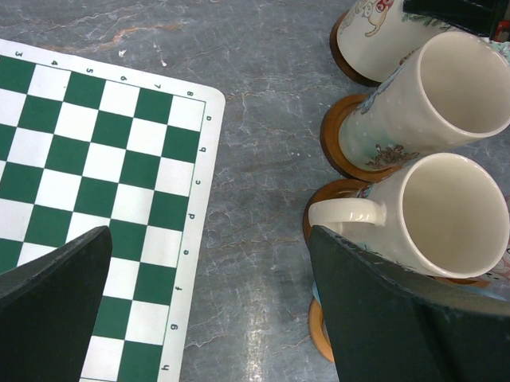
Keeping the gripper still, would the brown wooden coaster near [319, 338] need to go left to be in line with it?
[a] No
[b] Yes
b
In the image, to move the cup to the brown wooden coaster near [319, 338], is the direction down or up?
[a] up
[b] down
b
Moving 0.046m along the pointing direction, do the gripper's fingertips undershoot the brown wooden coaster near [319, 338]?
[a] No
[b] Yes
a
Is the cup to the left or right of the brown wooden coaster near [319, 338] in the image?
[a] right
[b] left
a
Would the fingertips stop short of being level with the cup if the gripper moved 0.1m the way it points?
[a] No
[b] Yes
b
